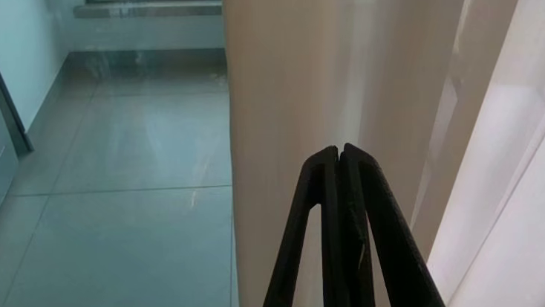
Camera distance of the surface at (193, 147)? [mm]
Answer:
The surface at (193, 147) sits about 1303 mm away.
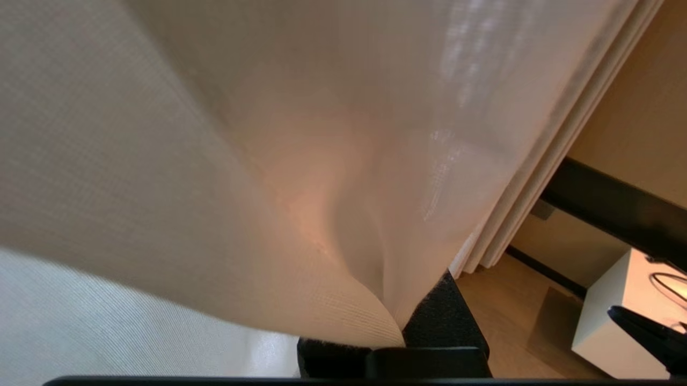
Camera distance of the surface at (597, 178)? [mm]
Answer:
The surface at (597, 178) sits about 1252 mm away.
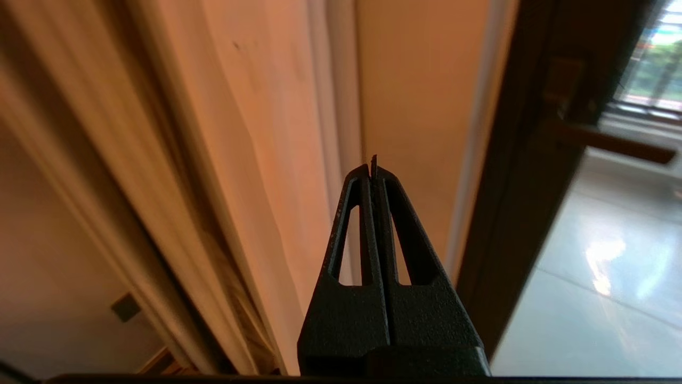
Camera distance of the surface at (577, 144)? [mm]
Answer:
The surface at (577, 144) sits about 420 mm away.
